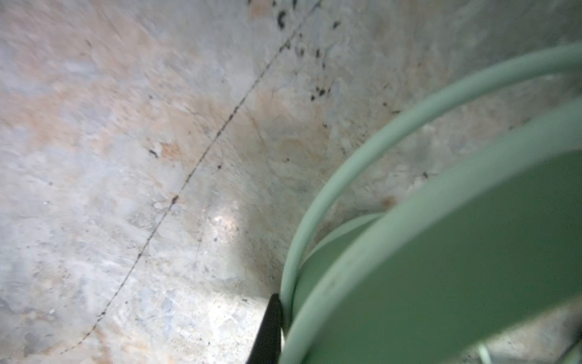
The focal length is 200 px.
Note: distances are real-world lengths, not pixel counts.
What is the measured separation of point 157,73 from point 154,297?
9.7cm

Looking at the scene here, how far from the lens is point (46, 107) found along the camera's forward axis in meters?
0.079

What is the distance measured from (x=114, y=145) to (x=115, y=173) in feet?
0.036

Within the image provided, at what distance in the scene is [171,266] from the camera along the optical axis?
0.098 metres

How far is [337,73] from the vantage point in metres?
0.075

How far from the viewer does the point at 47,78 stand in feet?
0.252

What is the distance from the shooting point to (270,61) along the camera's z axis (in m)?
0.074

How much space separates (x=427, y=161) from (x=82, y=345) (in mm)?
195

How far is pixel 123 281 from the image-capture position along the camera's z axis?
10.0 cm

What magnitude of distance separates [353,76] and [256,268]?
8.7 centimetres

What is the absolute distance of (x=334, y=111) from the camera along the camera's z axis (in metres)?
0.078

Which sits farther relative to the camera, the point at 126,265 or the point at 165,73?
the point at 126,265

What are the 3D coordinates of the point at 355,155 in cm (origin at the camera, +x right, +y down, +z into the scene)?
(2.7, -1.2, 8.2)

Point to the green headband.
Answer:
(456,252)

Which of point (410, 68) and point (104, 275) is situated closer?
point (410, 68)

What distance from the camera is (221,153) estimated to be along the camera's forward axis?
8.3cm

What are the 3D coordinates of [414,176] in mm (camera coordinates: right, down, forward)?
(53, -4, 85)
